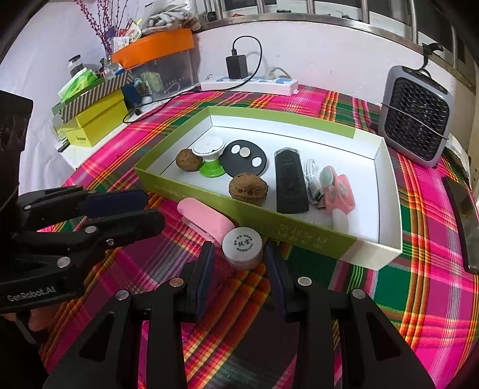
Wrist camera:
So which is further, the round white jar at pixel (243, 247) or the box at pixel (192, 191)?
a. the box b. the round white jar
a. the box
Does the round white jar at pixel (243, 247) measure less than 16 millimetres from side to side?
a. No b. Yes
a. No
